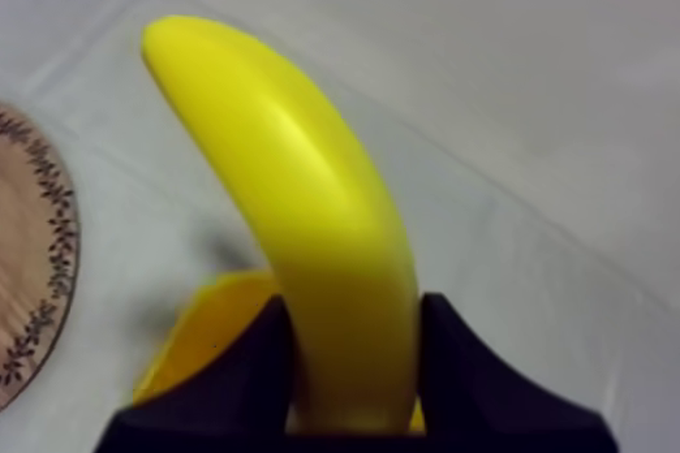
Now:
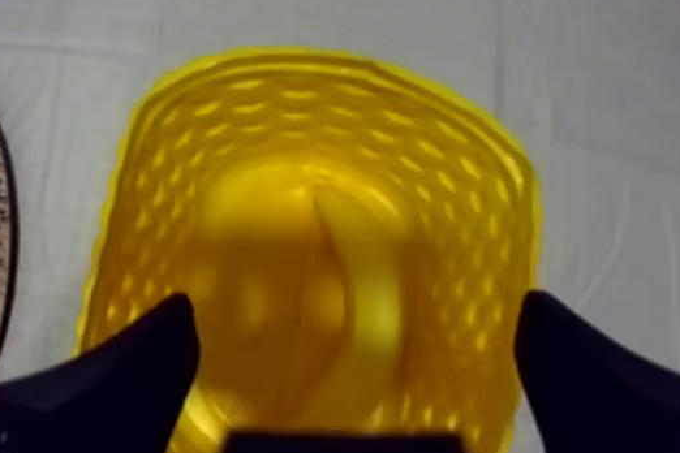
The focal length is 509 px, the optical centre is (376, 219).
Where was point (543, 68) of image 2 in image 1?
[489, 306]
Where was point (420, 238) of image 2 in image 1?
hidden
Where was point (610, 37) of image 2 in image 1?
[554, 288]
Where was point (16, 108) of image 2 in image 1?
[92, 207]
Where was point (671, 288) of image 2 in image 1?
out of view
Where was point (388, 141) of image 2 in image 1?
hidden
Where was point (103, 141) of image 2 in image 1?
[153, 264]
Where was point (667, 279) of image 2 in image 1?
out of view
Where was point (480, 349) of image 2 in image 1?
out of view
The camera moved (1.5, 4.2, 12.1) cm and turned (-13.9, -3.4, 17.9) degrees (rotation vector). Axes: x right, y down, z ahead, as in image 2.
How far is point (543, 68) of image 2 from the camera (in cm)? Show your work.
In image 1: (489, 306)
Lens distortion: too large to triangulate
Depth by eye ≈ 36.0 cm
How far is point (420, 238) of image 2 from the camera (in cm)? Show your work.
In image 1: hidden, so can't triangulate
Depth by eye ≈ 29.9 cm
